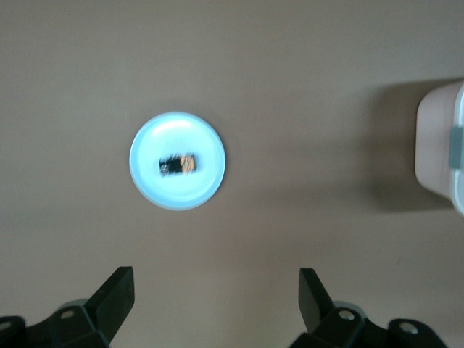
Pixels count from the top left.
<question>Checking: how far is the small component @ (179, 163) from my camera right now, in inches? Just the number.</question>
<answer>21.6</answer>
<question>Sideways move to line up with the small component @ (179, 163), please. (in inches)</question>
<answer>left 3.8</answer>
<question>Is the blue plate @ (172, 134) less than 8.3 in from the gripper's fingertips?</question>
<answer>no</answer>
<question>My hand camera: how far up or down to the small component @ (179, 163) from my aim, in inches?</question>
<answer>up 2.2</answer>
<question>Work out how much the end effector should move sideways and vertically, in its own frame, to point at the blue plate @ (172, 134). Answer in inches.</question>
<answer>left 4.3; up 4.4</answer>
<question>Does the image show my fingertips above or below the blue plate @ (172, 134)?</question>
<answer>below</answer>
